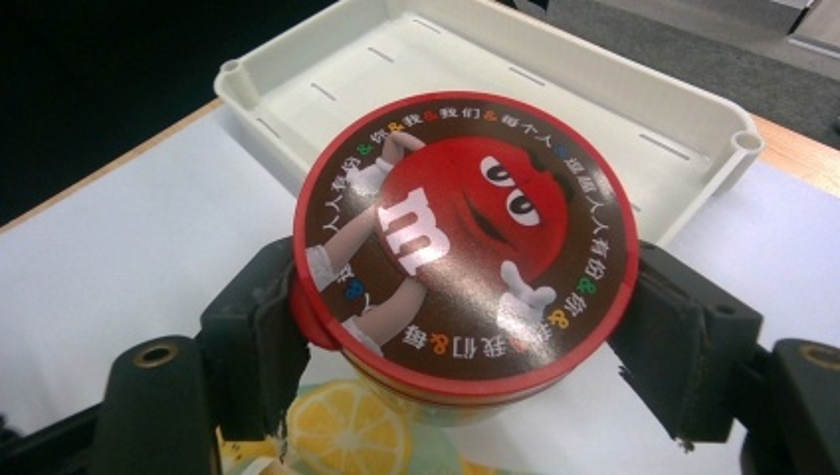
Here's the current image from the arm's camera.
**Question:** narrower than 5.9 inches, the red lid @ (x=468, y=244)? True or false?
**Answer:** True.

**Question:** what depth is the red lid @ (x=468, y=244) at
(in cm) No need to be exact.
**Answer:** About 8 centimetres.

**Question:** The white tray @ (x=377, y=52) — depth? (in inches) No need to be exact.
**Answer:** About 15 inches.

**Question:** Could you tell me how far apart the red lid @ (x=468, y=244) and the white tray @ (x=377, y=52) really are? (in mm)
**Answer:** About 343 millimetres.

